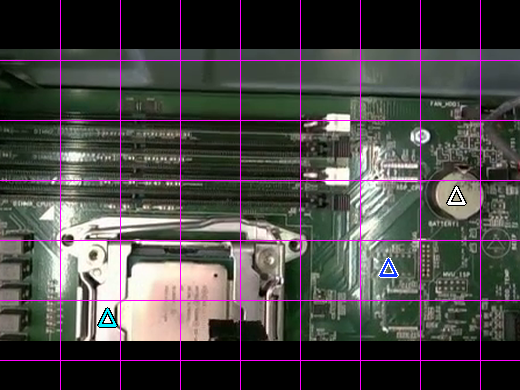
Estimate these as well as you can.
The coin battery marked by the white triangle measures 0.02 metres across.
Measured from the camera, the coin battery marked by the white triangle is 0.19 metres away.
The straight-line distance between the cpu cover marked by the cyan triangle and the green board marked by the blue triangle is 0.12 metres.
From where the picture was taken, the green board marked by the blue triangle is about 0.19 metres away.
